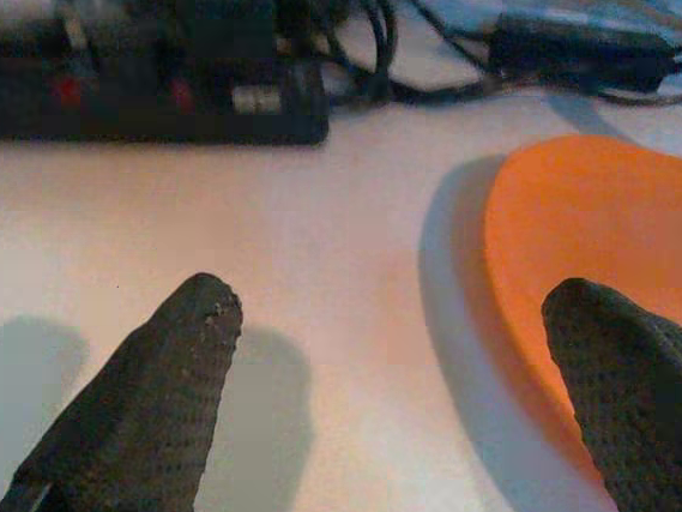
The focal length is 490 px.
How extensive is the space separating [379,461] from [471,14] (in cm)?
40.8

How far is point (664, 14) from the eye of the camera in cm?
37.7

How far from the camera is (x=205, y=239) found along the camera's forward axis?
0.691ft

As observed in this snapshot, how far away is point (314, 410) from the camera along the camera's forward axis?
15.2 cm

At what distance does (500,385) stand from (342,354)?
2.16 inches

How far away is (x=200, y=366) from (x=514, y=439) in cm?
11.1

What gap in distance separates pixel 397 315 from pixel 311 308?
3.3 centimetres

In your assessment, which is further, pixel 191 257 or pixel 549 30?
pixel 549 30

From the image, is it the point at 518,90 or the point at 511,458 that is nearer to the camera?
the point at 511,458

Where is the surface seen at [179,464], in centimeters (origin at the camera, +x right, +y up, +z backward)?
(-2.3, -3.0, -6.8)

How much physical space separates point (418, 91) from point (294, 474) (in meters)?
0.26

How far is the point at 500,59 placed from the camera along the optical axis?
0.38 m

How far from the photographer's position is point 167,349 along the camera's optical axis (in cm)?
7.1

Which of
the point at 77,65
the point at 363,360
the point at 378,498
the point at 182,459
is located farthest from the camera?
the point at 77,65

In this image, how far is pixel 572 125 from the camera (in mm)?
336

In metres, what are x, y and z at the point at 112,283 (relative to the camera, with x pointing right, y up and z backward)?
(-0.088, -0.011, -0.188)

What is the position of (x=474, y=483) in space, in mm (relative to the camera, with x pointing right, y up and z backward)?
(38, -66, -137)

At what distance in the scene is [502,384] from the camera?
162mm

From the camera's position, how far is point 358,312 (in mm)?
184

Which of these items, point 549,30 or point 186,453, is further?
point 549,30

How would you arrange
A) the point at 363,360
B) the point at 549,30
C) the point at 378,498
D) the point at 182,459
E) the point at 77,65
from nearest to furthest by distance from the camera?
the point at 182,459 → the point at 378,498 → the point at 363,360 → the point at 77,65 → the point at 549,30

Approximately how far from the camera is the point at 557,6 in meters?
0.41
